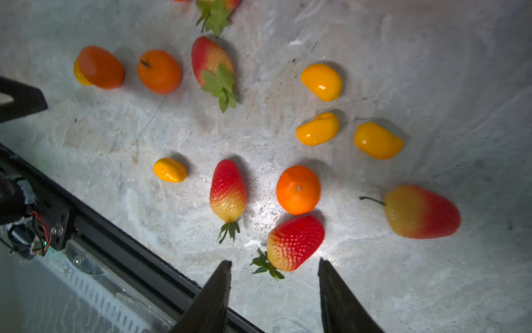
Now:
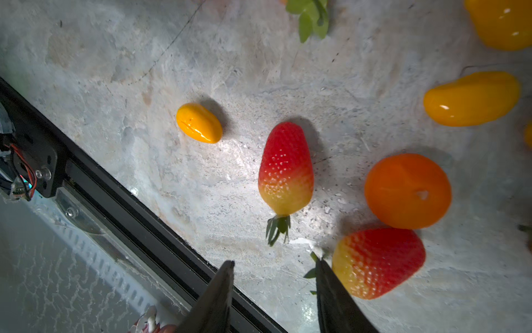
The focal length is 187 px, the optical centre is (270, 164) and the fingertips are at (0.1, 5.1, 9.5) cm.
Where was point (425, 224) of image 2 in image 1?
[311, 207]
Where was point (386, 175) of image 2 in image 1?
[281, 182]
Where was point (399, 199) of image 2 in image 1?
[289, 195]
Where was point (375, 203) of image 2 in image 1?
[281, 201]
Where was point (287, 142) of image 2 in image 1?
[223, 171]
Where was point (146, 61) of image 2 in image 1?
[133, 135]
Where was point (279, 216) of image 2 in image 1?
[226, 223]
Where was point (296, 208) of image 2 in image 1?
[236, 215]
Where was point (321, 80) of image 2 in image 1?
[243, 130]
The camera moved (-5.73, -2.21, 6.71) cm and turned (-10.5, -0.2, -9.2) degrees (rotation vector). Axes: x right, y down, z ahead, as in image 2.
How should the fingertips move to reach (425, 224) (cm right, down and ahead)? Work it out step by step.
Match in image 1: (311, 207)
Lens distortion: small
With the camera's turn undone = (311, 207) rotated by (10.5, 0.2, 9.2) degrees = (306, 178)
Disparity in x = 306 - 425 = -119 px
Pixels from centre = 306 - 270 = 36 px
Depth = (focal length * move right - pixels from centre * move ahead) / disparity = (187 * (-5.73) - 36 * 6.71) / (-119) = (-1071.51 - 241.56) / (-119) = -1313.07 / (-119) = 11.0 cm
Right of the camera ~ 9.1 cm
Down from the camera ~ 3.3 cm
Offset = (right, down, depth) - fingertips = (9.1, 3.3, 11.0) - (0.1, 5.1, 9.5) = (9.0, -1.8, 1.5) cm
Would closing now pinch that exact spot? no
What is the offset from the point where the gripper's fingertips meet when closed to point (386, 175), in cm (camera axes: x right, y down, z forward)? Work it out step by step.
Match in image 1: (281, 182)
Lens distortion: small
With the camera's turn undone = (281, 182) rotated by (10.5, 0.2, 9.2) degrees = (281, 149)
Disparity in x = 281 - 386 = -105 px
Pixels from centre = 281 - 270 = 11 px
Depth = (focal length * move right - pixels from centre * move ahead) / disparity = (187 * (-5.73) - 11 * 6.71) / (-105) = (-1071.51 - 73.81) / (-105) = -1145.32 / (-105) = 10.9 cm
Right of the camera = (x - centre x) * depth / focal length = (386 - 270) * 10.9 / 187 = 6.8 cm
Down from the camera = (y - centre y) * depth / focal length = (175 - 164) * 10.9 / 187 = 0.6 cm
Offset = (right, down, depth) - fingertips = (6.8, 0.6, 10.9) - (0.1, 5.1, 9.5) = (6.7, -4.5, 1.4) cm
Would closing now pinch that exact spot? no
